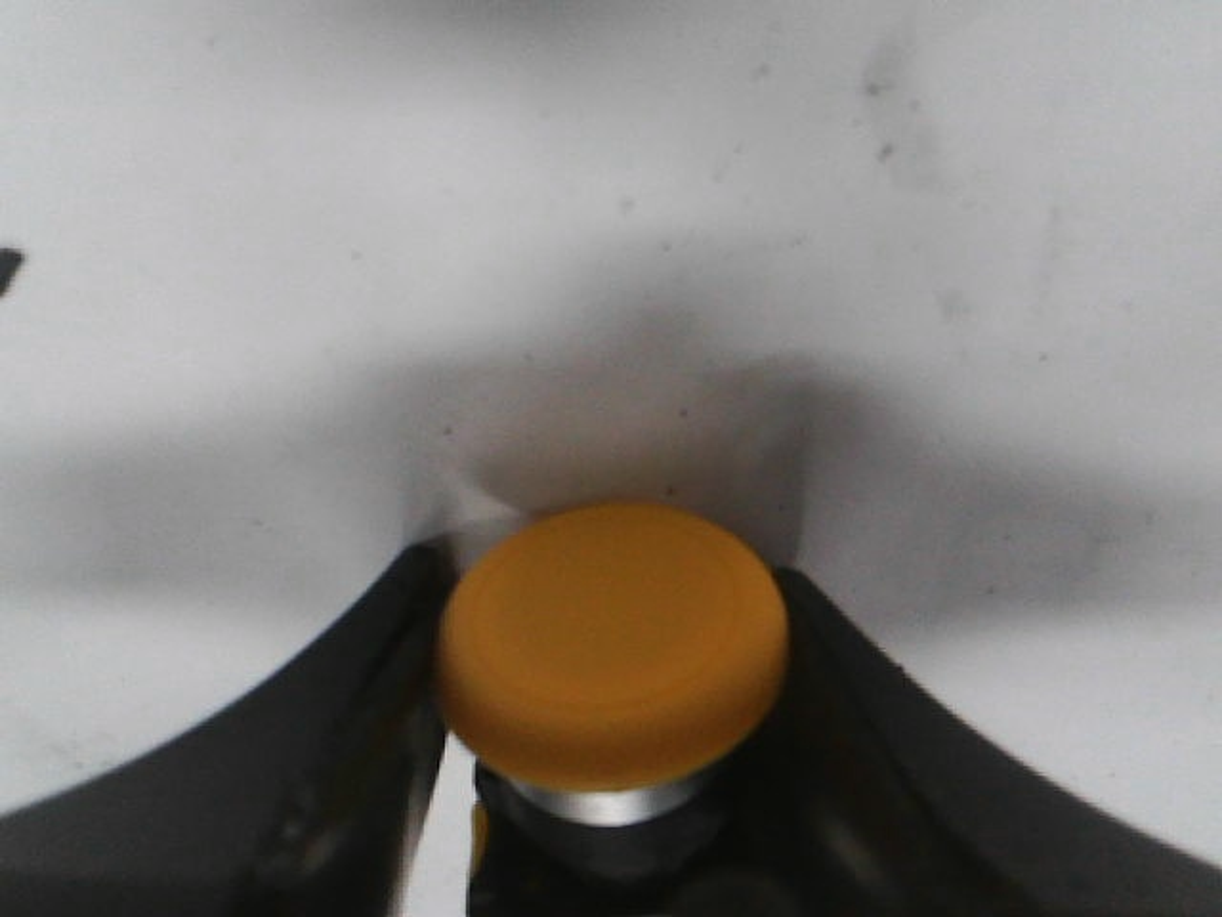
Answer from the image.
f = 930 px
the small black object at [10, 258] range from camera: 0.095 m
